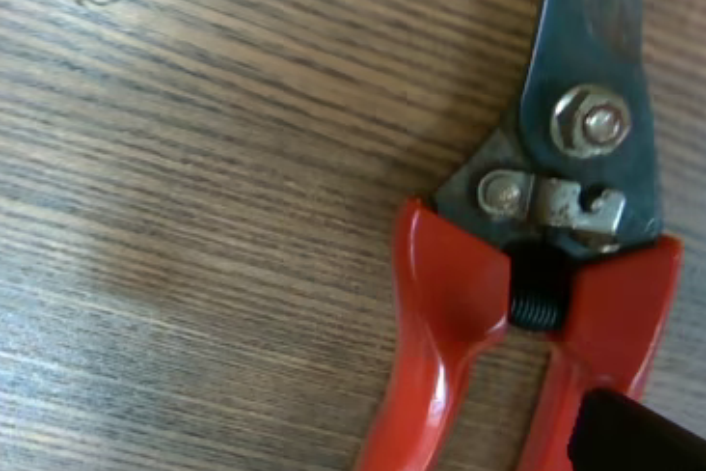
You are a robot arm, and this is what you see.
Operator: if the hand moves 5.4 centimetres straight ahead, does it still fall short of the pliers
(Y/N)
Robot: N
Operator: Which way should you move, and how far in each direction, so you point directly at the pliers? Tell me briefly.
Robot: You'd go 4.6 centimetres right and 1.5 centimetres up.
